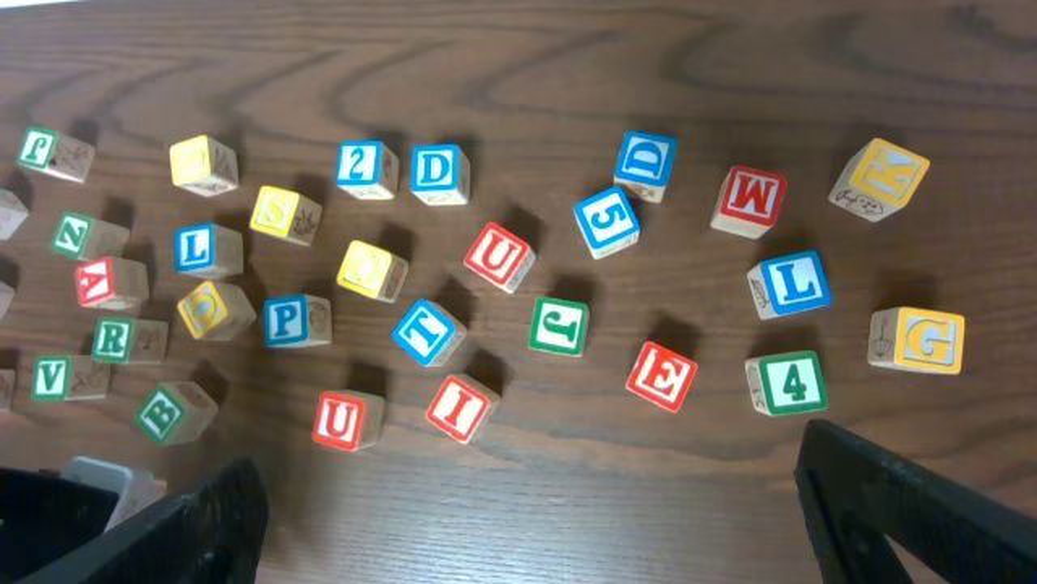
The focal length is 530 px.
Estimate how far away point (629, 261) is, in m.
0.33
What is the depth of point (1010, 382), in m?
0.28
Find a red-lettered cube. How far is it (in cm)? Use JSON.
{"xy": [660, 380], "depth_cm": 28.6}
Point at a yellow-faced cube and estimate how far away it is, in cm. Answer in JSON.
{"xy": [373, 273], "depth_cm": 32.6}
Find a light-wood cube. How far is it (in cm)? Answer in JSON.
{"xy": [203, 161], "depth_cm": 36.2}
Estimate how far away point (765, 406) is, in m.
0.28
